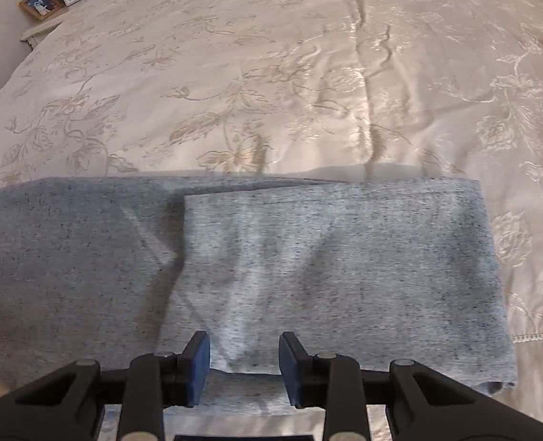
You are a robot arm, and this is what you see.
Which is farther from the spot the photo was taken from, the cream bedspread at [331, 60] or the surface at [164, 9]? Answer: The surface at [164, 9].
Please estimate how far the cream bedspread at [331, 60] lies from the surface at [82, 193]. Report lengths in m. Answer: 0.348 m.
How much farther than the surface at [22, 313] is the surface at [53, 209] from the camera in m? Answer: 0.058 m.
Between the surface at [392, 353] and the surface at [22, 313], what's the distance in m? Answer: 0.323 m.
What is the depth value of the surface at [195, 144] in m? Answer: 0.370 m.
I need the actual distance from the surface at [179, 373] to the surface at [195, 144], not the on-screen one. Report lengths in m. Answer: 0.313 m.
